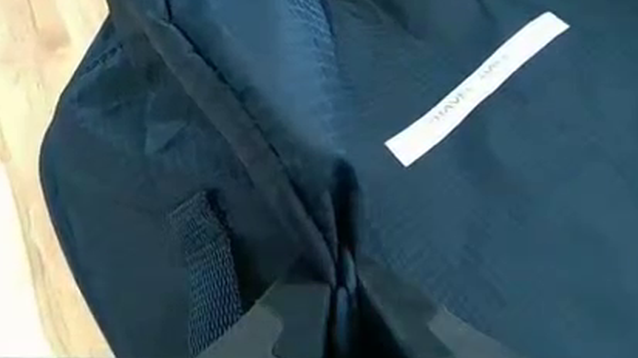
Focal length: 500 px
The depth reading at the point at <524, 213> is 19.2 cm.
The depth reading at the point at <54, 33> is 25.4 cm.
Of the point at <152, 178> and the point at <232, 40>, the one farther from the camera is the point at <152, 178>.
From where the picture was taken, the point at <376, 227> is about 18.3 cm away.
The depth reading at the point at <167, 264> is 13.4 cm.
